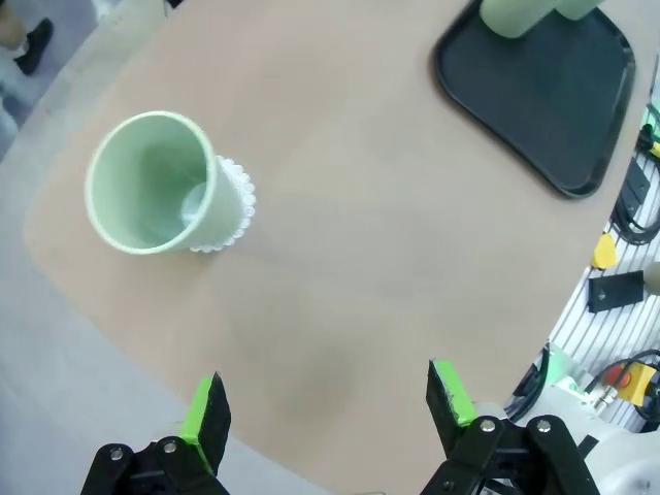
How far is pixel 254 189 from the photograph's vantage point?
36.3 cm

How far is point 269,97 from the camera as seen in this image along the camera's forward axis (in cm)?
36.6

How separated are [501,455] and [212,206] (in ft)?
0.632

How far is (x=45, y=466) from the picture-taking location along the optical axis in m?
1.119

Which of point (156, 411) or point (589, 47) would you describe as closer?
point (589, 47)

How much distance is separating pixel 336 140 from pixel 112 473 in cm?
34.5

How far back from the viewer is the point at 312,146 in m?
0.367

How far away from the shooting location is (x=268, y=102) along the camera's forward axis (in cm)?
36.5

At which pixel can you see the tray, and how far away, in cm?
[548,94], 37.8 cm

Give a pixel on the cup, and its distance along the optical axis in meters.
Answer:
(156, 184), 0.285 meters

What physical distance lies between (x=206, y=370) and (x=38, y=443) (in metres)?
1.547

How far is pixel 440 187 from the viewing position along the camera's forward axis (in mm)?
373

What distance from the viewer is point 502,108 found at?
37.4 centimetres

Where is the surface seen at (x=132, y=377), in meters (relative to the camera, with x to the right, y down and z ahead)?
(-0.705, 0.456, 1.176)

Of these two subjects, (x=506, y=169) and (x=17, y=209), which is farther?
(x=17, y=209)

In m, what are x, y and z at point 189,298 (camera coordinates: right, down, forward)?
(-0.139, 0.047, 0.358)

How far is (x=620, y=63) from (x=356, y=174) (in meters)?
0.465

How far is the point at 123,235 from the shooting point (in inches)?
8.68

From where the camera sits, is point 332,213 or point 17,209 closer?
point 332,213
